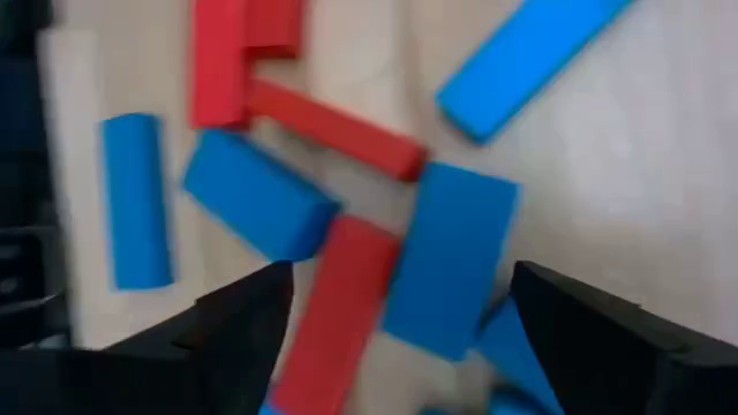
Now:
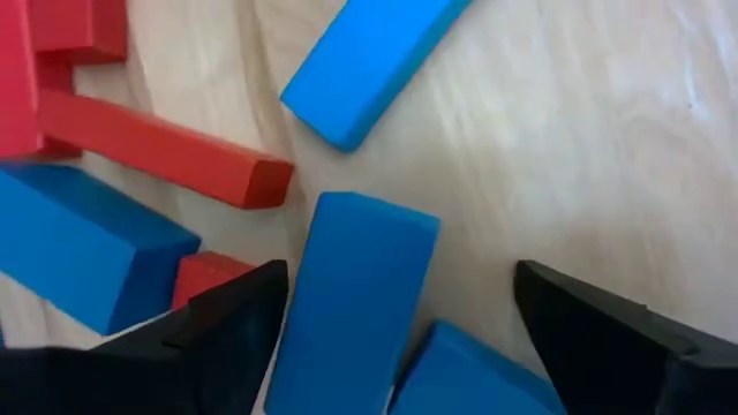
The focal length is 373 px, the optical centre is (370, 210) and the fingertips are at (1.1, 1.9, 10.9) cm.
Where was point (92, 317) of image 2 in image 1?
[272, 248]
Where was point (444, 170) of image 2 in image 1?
[554, 165]
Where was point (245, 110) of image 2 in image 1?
[395, 104]
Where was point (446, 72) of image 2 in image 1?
[572, 87]
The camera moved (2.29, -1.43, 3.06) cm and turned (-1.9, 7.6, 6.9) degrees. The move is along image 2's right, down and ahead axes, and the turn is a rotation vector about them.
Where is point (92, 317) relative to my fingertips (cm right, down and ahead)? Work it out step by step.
Same point in image 1: (272, 248)
Lens distortion: small
Corrected for the turn = (272, 248) rotated by (1.9, -7.6, -6.9) degrees = (222, 252)
Parallax in x = 222 - 92 = 130 px
Pixels from centre = 222 - 370 = -148 px
Depth = (focal length * move right - pixels from centre * move ahead) / parallax = (373 * 2.29 - (-148) * 3.06) / 130 = (854.17 - (-452.88)) / 130 = 1307.05 / 130 = 10.1 cm
Right of the camera = (x - centre x) * depth / focal length = (92 - 370) * 10.1 / 373 = -7.5 cm
Down from the camera = (y - centre y) * depth / focal length = (317 - 210) * 10.1 / 373 = 2.9 cm
From the fingertips = (right, down, depth) - fingertips = (-7.5, 2.9, 10.1) - (1.1, 1.9, 10.9) = (-8.6, 1.0, -0.8) cm
If I closed now, would that point be between the fingertips? no
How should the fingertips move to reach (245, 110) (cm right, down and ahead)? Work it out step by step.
Same point in image 1: (395, 104)
Lens distortion: small
Corrected for the turn = (395, 104) rotated by (1.9, -7.6, -6.9) degrees = (332, 91)
Parallax in x = 332 - 245 = 87 px
Pixels from centre = 332 - 370 = -38 px
Depth = (focal length * move right - pixels from centre * move ahead) / parallax = (373 * 2.29 - (-38) * 3.06) / 87 = (854.17 - (-116.28)) / 87 = 970.45 / 87 = 11.2 cm
Right of the camera = (x - centre x) * depth / focal length = (245 - 370) * 11.2 / 373 = -3.8 cm
Down from the camera = (y - centre y) * depth / focal length = (110 - 210) * 11.2 / 373 = -3.0 cm
From the fingertips = (right, down, depth) - fingertips = (-3.8, -3.0, 11.2) - (1.1, 1.9, 10.9) = (-4.9, -4.9, 0.3) cm
If I closed now, would that point be between the fingertips? no
